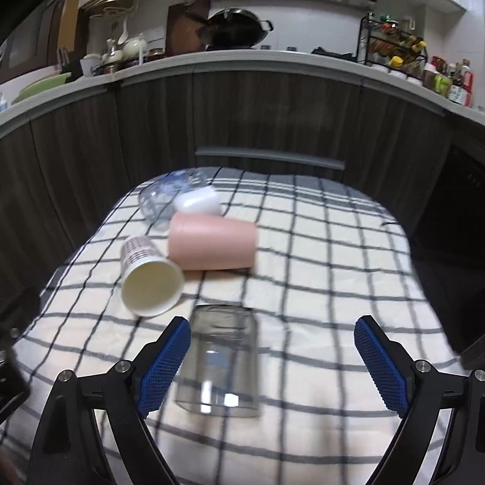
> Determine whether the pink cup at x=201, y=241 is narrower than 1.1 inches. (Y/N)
N
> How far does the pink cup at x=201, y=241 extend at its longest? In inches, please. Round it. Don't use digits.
four inches
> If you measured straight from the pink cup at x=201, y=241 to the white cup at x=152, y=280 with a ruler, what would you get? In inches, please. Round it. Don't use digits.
three inches
